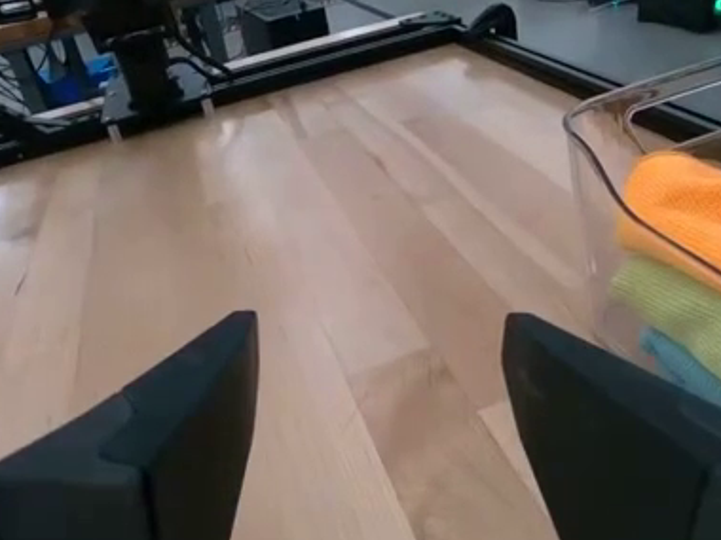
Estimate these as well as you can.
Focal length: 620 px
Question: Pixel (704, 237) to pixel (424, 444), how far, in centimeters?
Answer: approx. 13.7 centimetres

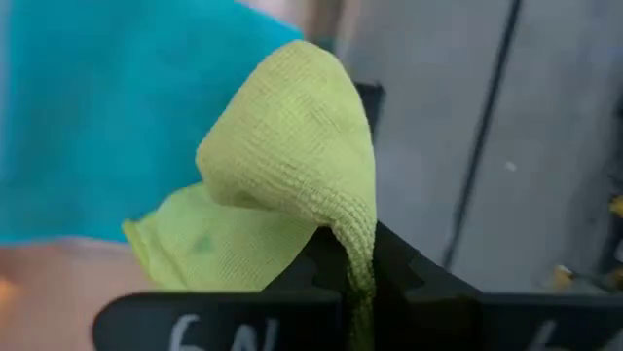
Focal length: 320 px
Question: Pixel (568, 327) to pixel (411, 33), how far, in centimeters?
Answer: approx. 30.3 centimetres

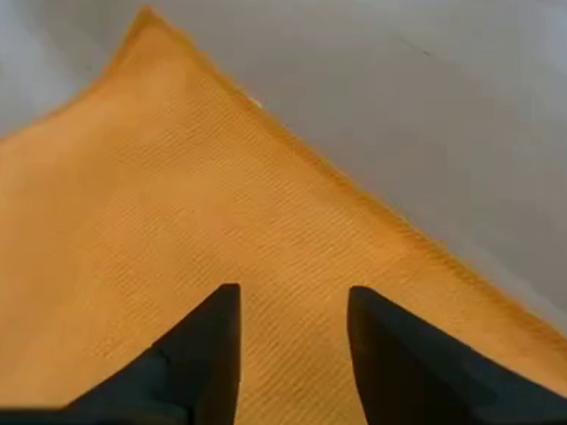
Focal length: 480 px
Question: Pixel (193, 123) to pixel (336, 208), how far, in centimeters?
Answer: approx. 7.4 centimetres

